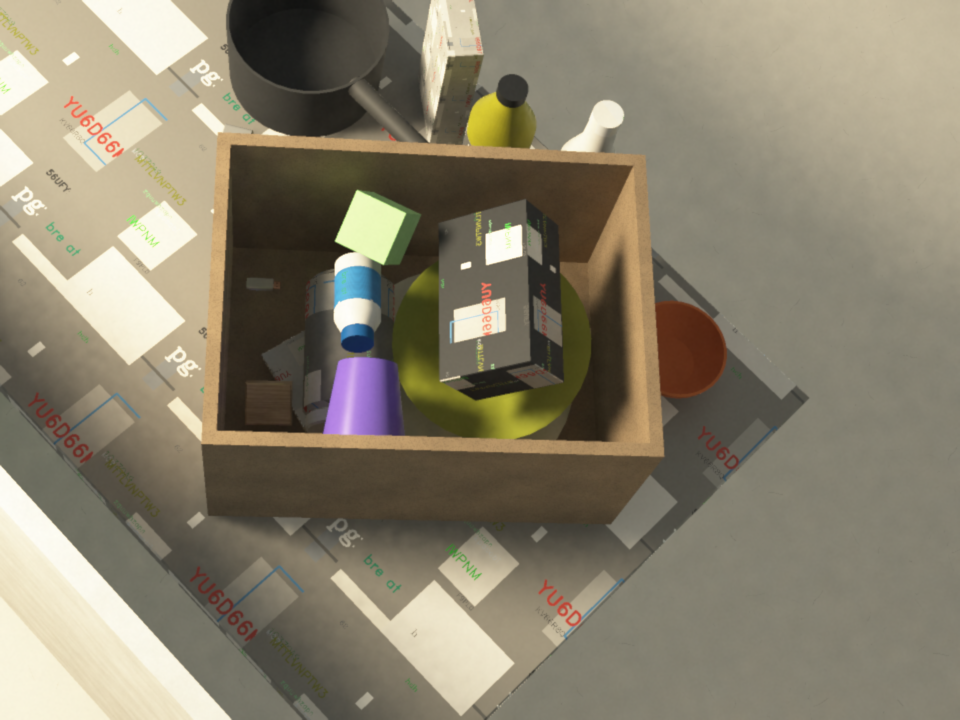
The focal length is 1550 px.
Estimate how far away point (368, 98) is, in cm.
159.5
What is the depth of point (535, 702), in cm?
235.2
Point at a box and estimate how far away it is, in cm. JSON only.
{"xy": [449, 69], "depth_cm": 155.2}
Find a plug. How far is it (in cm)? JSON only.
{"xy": [262, 284], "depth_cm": 159.7}
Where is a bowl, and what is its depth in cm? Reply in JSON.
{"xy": [687, 349], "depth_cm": 164.3}
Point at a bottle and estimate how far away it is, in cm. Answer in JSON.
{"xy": [357, 301], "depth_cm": 141.3}
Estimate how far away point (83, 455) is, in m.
1.52
